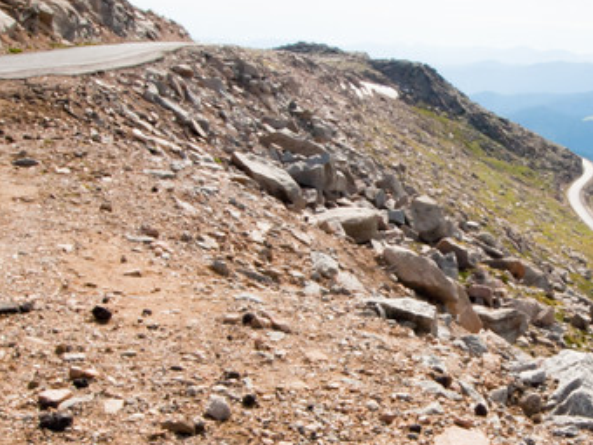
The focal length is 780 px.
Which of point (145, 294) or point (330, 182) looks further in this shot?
point (330, 182)

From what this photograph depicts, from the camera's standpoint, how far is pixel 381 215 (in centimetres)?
2871

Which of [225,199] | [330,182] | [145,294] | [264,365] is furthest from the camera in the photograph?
[330,182]

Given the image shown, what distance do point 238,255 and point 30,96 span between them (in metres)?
14.0

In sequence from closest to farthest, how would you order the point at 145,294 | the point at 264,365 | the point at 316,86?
1. the point at 264,365
2. the point at 145,294
3. the point at 316,86

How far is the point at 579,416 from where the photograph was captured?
15027 mm

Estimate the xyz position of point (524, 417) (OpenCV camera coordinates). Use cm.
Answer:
(466, 402, 1520)

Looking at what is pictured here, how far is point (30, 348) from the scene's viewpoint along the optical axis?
48.0 ft

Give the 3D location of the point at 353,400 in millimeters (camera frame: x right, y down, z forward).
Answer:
(1044, 3165, 13789)

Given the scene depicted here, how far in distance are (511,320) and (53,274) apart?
45.2 feet

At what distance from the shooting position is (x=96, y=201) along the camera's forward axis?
22696 mm

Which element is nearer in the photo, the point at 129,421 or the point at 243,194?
the point at 129,421

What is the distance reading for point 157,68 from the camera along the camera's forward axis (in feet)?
136

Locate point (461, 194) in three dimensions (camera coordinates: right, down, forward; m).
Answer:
(14.53, -2.46, 67.30)

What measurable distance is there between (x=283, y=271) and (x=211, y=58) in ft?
113

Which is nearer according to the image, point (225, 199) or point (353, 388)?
point (353, 388)

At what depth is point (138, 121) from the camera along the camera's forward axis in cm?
3050

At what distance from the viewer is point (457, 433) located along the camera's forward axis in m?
13.1

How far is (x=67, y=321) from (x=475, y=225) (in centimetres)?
3361

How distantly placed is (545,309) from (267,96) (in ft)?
89.1

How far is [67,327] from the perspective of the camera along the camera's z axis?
15.5 meters

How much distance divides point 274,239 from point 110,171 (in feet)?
18.5

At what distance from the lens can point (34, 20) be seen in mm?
62523
